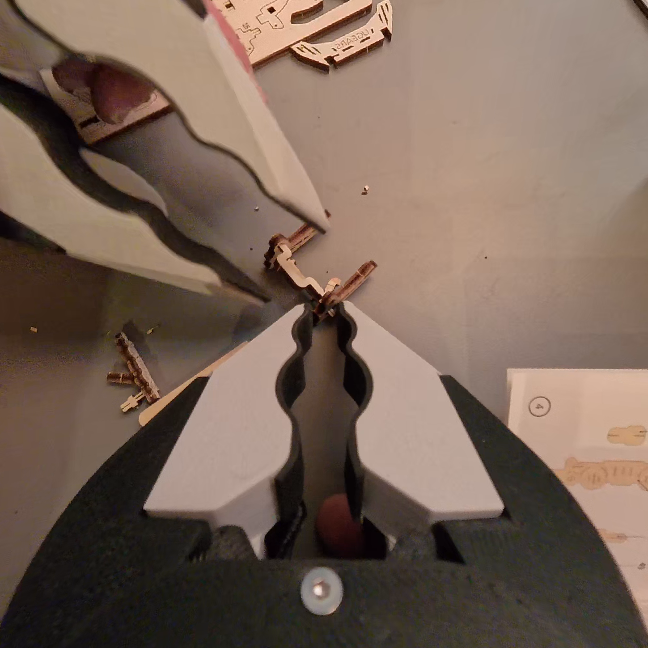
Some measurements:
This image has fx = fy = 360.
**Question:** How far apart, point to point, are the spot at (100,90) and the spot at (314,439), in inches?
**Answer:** 5.9 inches.

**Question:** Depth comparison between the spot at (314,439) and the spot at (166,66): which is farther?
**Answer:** The spot at (314,439).

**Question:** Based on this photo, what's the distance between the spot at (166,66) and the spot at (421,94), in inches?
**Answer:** 5.4 inches.

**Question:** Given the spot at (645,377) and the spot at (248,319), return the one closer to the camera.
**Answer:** The spot at (645,377).

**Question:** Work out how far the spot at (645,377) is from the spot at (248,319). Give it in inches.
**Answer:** 5.4 inches.

